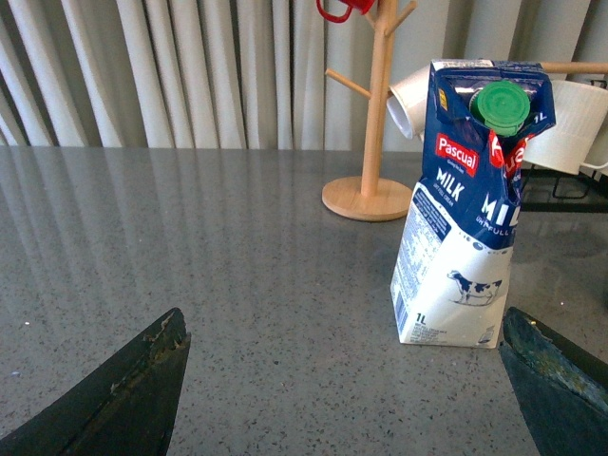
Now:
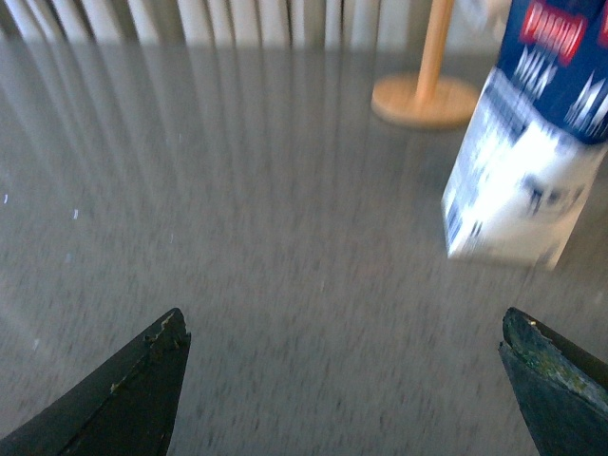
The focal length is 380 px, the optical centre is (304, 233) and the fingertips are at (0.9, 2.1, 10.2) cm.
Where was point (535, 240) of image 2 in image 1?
[472, 326]
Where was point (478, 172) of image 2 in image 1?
[415, 267]
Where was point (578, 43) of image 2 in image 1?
[476, 167]
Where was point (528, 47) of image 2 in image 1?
[441, 168]
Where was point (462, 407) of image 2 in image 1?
out of view
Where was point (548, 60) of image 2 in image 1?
[457, 178]
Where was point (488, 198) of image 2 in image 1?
[426, 291]
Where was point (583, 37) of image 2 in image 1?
[478, 163]
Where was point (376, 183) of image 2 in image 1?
[330, 276]
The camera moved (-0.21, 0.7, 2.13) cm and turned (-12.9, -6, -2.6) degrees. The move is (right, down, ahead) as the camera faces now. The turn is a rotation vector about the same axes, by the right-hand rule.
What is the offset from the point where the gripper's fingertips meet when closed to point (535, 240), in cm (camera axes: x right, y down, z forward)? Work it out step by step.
In image 1: (472, 326)
Lens distortion: small
Corrected for the turn = (472, 326) rotated by (12.9, 6, 2.6) degrees = (513, 250)
Disparity in x = 513 - 535 = -22 px
Pixels from centre = 513 - 304 = 209 px
Depth = (focal length × move right - pixels from centre × move ahead) / disparity = (380 × (-0.21) - 209 × 2.13) / (-22) = (-79.8 - 445.17) / (-22) = -524.97 / (-22) = 23.9 cm
Right of the camera ≈ 14.7 cm
Down from the camera ≈ 0.4 cm
Offset = (right, down, depth) - fingertips = (14.7, 0.4, 23.9) - (0.9, 2.1, 10.2) = (13.8, -1.7, 13.7) cm
Would the fingertips close on that exact spot? no
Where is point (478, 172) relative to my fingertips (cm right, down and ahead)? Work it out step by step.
In image 1: (415, 267)
Lens distortion: small
Corrected for the turn = (415, 267) rotated by (12.9, 6, 2.6) degrees = (461, 187)
Disparity in x = 461 - 478 = -17 px
Pixels from centre = 461 - 304 = 157 px
Depth = (focal length × move right - pixels from centre × move ahead) / disparity = (380 × (-0.21) - 157 × 2.13) / (-17) = (-79.8 - 334.41) / (-17) = -414.21 / (-17) = 24.4 cm
Right of the camera = (x - centre x) × depth / focal length = (478 - 304) × 24.4 / 380 = 11.2 cm
Down from the camera = (y - centre y) × depth / focal length = (172 - 233) × 24.4 / 380 = -3.9 cm
Offset = (right, down, depth) - fingertips = (11.2, -3.9, 24.4) - (0.9, 2.1, 10.2) = (10.3, -6.0, 14.2) cm
Would the fingertips close on that exact spot? no
